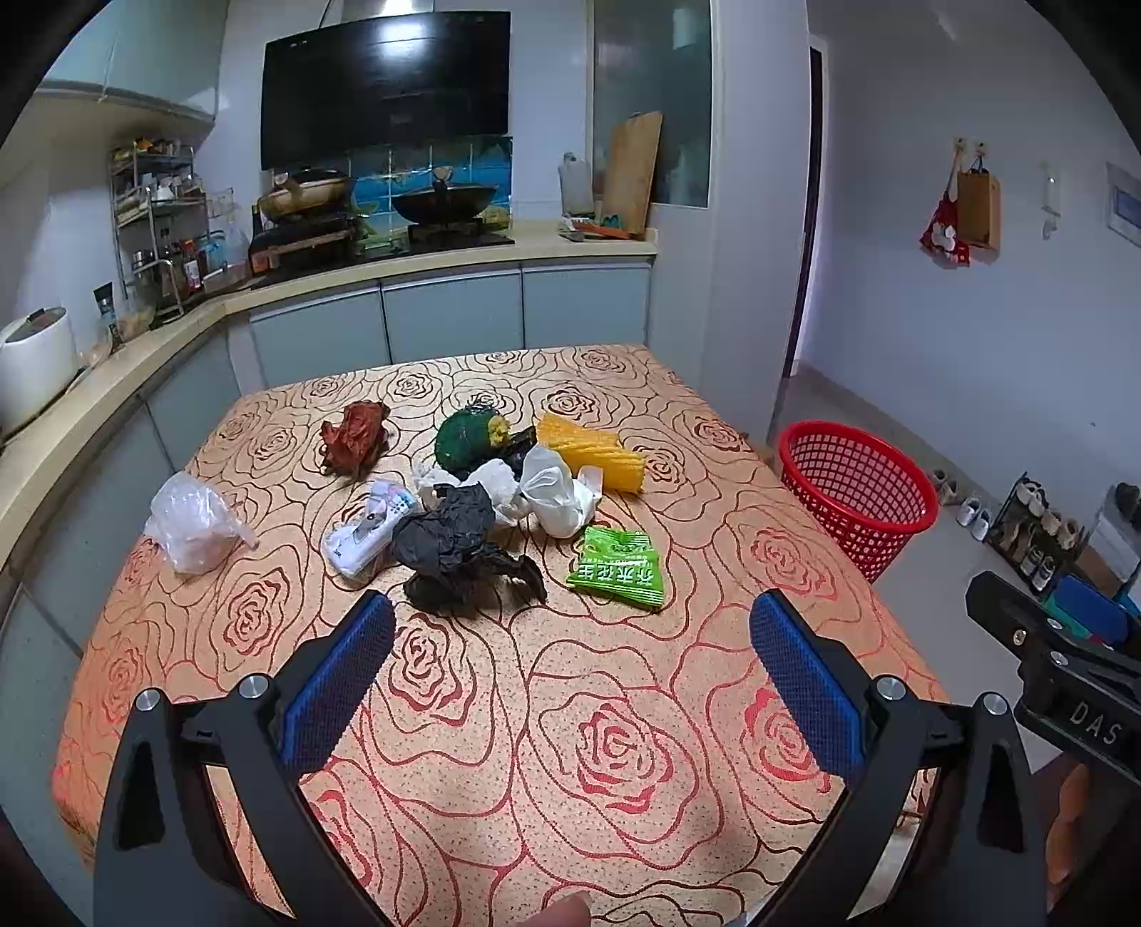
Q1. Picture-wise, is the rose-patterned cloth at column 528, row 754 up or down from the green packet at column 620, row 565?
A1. Down

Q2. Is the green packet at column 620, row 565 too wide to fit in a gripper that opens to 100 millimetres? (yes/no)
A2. No

